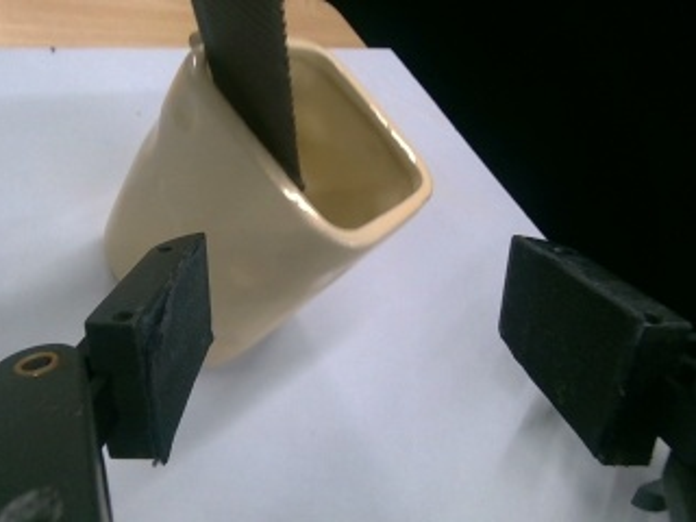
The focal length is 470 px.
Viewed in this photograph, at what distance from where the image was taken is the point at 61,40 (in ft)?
0.940

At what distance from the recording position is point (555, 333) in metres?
0.092

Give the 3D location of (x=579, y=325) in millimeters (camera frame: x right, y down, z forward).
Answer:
(40, 11, 85)

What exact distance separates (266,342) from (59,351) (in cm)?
17.6

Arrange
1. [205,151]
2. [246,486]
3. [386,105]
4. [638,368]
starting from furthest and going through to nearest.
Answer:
[386,105] > [246,486] > [205,151] > [638,368]

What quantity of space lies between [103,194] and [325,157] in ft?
0.368

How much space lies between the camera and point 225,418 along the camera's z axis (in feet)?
0.675

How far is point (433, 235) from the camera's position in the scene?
39.8 cm

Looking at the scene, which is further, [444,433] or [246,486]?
[444,433]

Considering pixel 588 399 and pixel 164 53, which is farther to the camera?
pixel 164 53

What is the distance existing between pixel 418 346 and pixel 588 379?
0.768 ft

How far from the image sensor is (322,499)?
0.215 metres

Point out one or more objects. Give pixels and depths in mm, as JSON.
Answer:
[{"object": "cup", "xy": [262, 196], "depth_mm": 138}, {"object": "file", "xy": [251, 77], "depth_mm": 125}]

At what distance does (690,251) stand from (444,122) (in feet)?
2.249

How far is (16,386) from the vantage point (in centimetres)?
5.9

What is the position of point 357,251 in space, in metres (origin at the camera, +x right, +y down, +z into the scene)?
(0.003, -0.003, 0.144)

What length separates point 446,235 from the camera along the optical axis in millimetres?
411

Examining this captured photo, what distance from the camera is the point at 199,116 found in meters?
0.139
